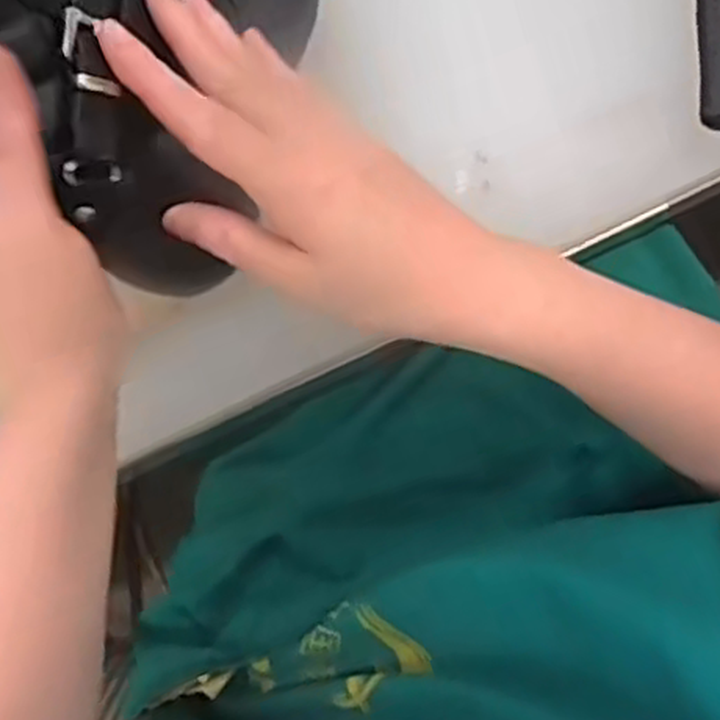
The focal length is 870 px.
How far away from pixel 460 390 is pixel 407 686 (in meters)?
0.177

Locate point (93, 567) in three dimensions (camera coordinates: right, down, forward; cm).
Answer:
(-10.0, 7.6, 33.6)

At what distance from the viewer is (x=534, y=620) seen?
1.134ft

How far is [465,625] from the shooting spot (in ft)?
1.223

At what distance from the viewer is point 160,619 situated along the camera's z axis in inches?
19.83

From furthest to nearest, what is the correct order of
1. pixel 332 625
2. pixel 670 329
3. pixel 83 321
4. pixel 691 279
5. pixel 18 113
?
pixel 691 279
pixel 332 625
pixel 670 329
pixel 83 321
pixel 18 113

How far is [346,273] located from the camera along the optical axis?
12.23 inches

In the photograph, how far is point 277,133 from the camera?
12.05 inches

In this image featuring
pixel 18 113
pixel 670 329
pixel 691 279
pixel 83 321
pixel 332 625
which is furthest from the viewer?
pixel 691 279

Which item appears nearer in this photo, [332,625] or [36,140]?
[36,140]

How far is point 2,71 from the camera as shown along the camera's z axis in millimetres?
253

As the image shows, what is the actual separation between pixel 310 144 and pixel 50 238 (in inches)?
3.74

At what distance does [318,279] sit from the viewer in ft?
1.028

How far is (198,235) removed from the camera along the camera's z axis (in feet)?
1.056

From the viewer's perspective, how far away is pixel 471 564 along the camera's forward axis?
0.370 meters

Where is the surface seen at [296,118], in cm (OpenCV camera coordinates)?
(-2.3, -9.0, 31.7)

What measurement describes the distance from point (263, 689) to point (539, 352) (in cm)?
25.2

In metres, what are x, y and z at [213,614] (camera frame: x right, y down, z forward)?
(-0.080, 0.137, 0.491)

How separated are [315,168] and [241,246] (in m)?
0.041

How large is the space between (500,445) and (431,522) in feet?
0.196

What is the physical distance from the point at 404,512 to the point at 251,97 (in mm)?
271

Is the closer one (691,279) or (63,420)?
(63,420)
